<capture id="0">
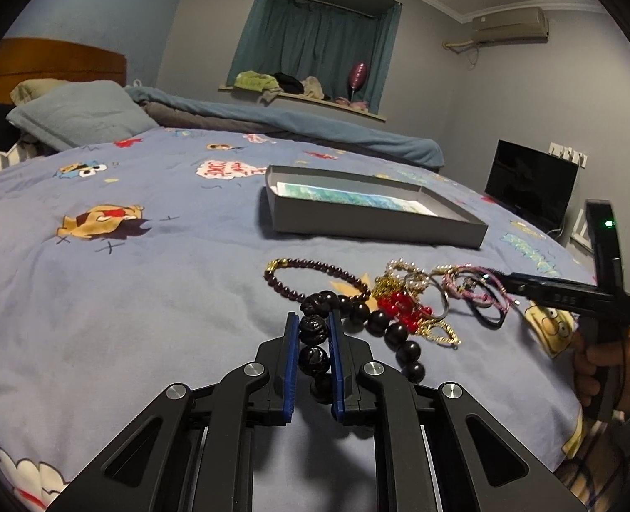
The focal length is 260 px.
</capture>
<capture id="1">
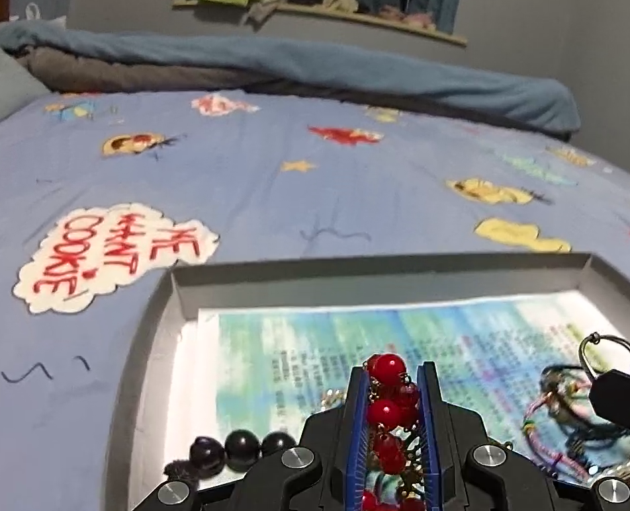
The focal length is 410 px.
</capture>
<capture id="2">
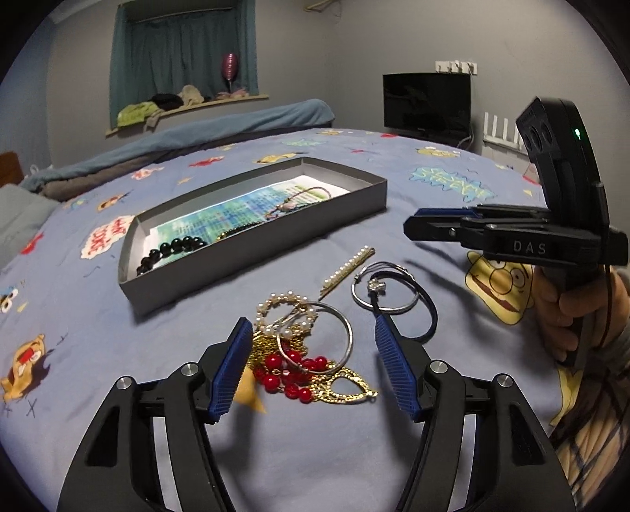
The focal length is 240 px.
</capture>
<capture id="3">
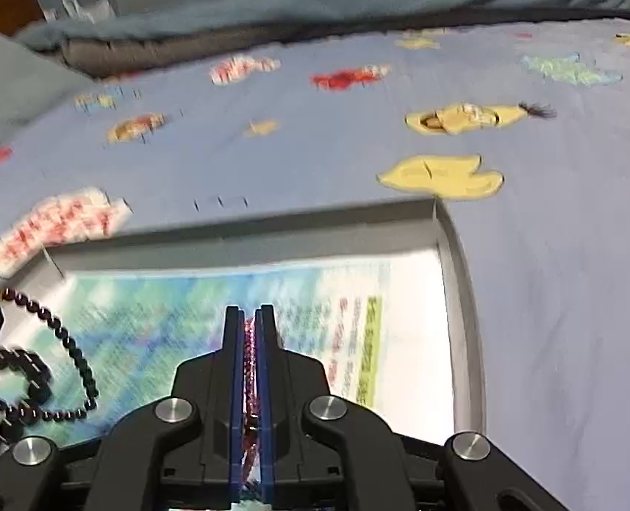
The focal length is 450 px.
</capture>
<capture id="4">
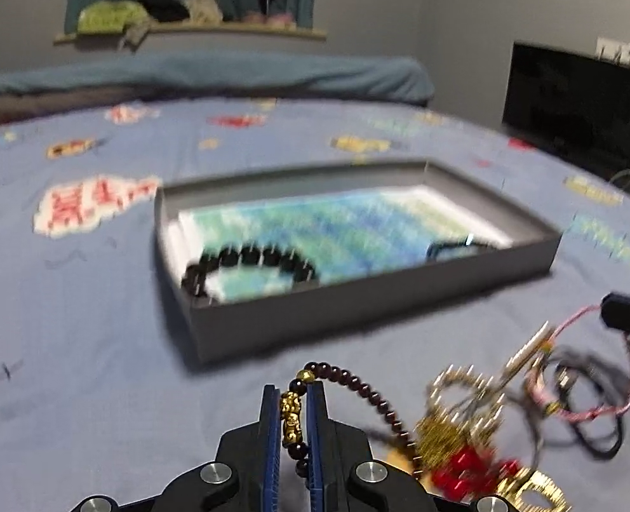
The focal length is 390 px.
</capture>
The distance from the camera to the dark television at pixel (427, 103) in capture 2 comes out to 1232 millimetres.
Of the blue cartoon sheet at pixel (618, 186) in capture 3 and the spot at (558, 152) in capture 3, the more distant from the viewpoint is the spot at (558, 152) in capture 3.
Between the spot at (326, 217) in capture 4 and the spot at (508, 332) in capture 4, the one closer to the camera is the spot at (508, 332) in capture 4.
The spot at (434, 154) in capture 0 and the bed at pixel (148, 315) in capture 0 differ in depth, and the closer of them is the bed at pixel (148, 315) in capture 0.
